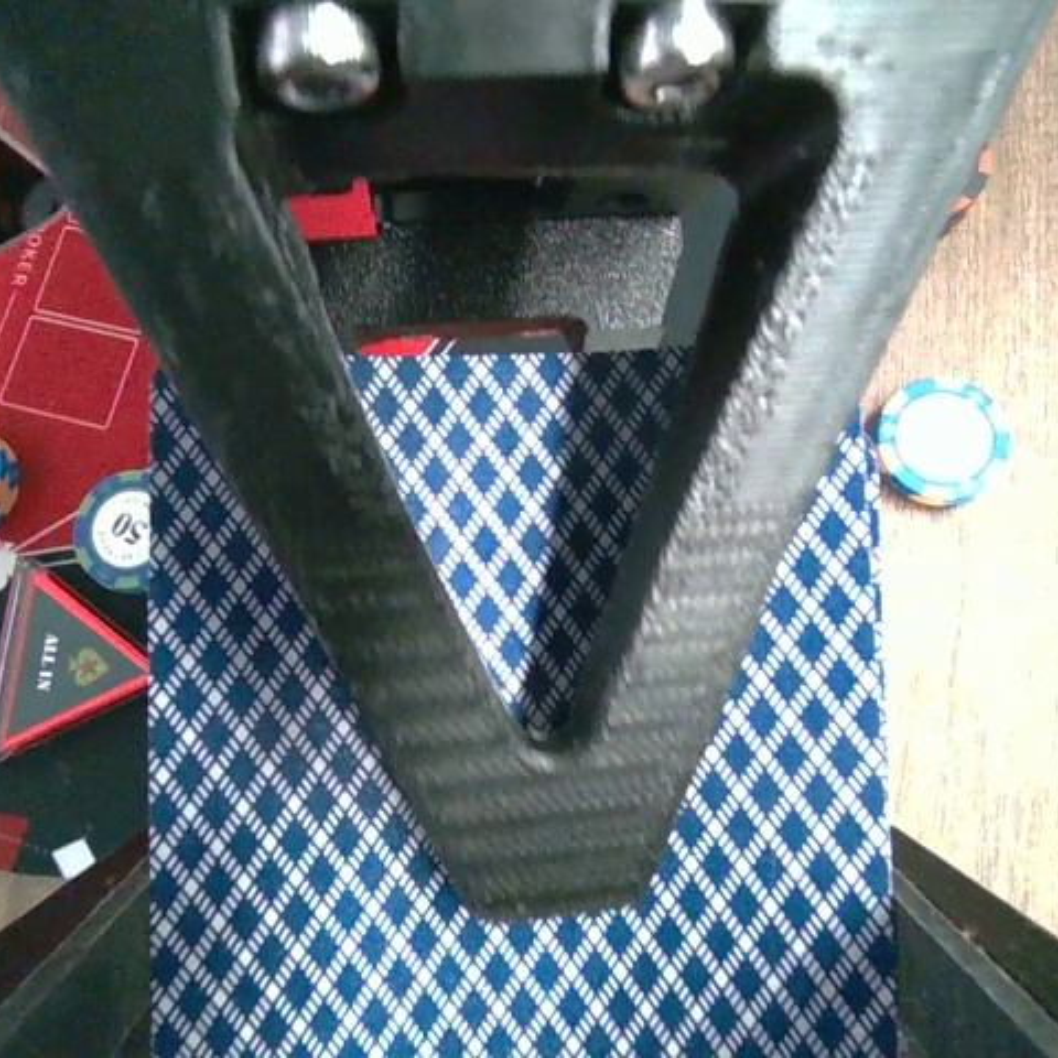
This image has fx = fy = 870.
<question>the light-blue chip, width
In cm, please.</question>
<answer>approx. 3.8 cm</answer>
